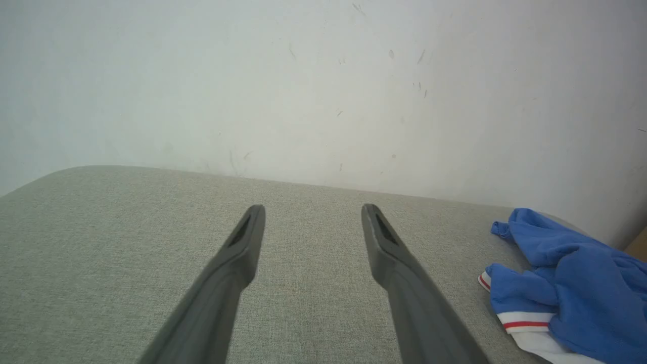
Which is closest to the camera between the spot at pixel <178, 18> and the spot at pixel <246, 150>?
the spot at pixel <178, 18>
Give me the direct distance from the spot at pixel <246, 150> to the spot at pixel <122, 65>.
29.5cm
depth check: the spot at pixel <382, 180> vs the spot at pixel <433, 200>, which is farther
the spot at pixel <382, 180>
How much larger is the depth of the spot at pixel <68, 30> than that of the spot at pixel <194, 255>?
19.0cm
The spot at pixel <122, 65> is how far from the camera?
49.1cm
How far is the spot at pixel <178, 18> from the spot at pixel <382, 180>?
55.7cm
